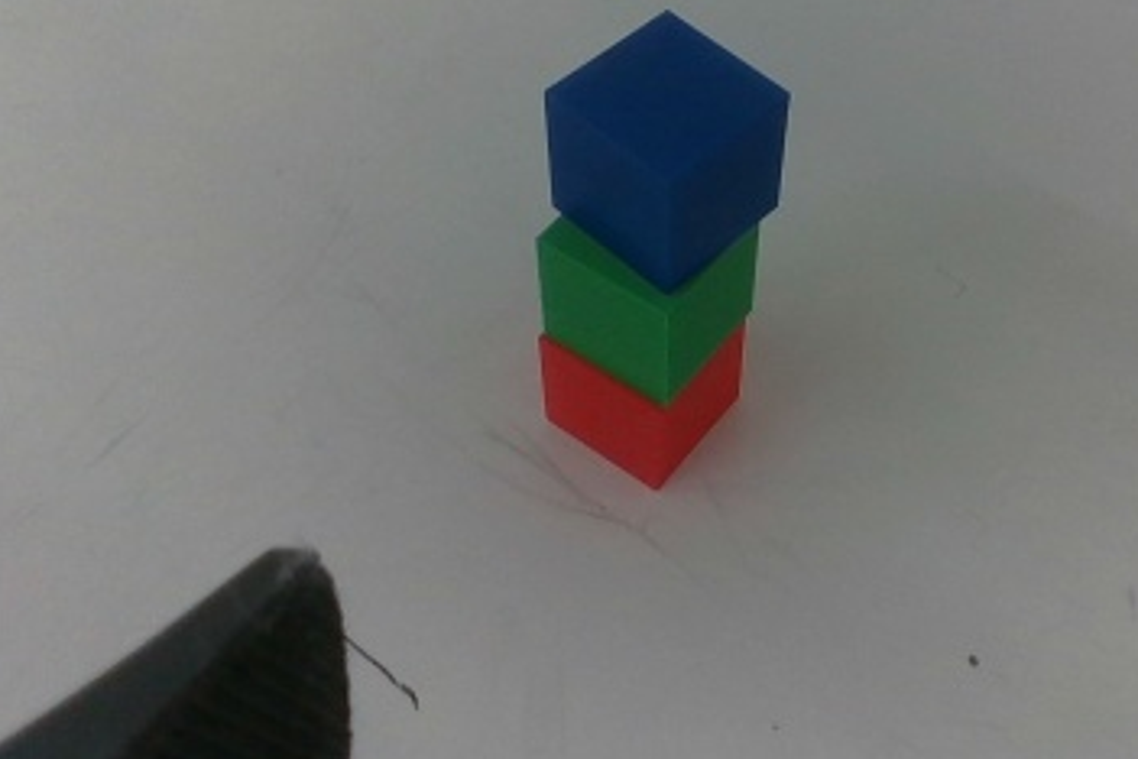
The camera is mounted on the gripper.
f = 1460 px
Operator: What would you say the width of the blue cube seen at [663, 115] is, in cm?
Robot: 7.2 cm
